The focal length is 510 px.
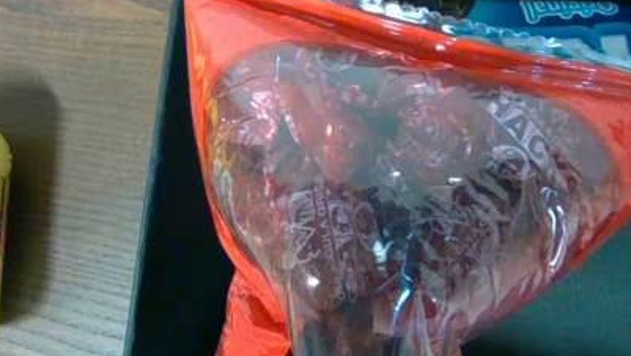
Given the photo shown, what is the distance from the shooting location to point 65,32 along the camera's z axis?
240 millimetres

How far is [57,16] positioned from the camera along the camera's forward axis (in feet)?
0.791

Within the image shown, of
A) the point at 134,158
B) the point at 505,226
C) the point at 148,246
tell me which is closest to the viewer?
the point at 505,226

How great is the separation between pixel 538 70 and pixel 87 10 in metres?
0.215

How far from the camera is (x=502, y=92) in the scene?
0.290ft

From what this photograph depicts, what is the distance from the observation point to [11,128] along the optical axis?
9.62 inches

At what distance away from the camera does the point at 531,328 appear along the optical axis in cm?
19.1

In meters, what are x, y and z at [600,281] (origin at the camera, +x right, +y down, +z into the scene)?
(0.107, 0.039, 0.186)

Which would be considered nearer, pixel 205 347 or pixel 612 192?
pixel 612 192

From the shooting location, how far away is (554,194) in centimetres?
8.0

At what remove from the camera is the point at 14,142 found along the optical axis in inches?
9.60

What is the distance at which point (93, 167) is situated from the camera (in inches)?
9.24

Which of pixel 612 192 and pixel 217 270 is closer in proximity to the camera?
pixel 612 192

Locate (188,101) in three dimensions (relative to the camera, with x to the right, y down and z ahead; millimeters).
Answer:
(-37, -22, 150)

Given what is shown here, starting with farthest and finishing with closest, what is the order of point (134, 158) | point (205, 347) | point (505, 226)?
point (134, 158), point (205, 347), point (505, 226)

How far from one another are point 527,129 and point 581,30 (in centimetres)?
9.4

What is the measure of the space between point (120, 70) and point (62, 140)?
0.139 ft

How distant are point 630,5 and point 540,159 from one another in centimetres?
11.4

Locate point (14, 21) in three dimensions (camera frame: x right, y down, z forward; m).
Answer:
(-0.141, -0.074, 0.246)

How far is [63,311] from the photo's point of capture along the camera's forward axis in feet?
0.774

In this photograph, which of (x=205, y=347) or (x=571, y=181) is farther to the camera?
(x=205, y=347)

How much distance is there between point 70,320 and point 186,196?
11.9cm
